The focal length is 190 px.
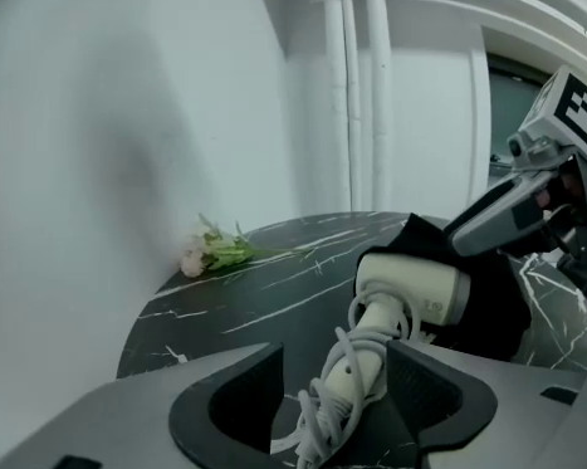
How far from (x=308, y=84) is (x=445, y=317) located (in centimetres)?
115.8

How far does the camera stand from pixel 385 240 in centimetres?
39.3

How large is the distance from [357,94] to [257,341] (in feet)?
3.009

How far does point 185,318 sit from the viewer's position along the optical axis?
0.253 m

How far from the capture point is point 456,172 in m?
0.774

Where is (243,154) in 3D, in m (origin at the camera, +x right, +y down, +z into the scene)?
(-0.175, -0.272, 0.633)

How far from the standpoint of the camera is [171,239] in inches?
15.22

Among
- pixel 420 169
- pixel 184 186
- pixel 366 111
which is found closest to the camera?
pixel 184 186

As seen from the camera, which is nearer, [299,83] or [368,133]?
[368,133]

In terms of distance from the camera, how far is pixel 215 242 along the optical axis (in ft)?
1.322

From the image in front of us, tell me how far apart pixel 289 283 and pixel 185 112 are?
0.462 metres

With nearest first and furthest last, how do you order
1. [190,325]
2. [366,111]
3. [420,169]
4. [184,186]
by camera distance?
[190,325]
[184,186]
[366,111]
[420,169]

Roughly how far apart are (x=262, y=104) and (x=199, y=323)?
0.816 m

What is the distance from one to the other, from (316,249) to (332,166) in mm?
578

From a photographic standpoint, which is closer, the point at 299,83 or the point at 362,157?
the point at 362,157

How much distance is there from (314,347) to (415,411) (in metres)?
0.138

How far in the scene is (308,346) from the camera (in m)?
0.179

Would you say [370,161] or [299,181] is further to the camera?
[299,181]

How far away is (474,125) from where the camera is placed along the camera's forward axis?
0.656 m

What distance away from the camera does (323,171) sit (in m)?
0.935

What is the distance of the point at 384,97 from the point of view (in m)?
0.641

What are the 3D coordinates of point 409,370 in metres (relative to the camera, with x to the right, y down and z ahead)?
(0.044, 0.055, 0.055)

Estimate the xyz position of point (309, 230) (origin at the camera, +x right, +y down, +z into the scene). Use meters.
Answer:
(0.045, -0.011, 0.531)
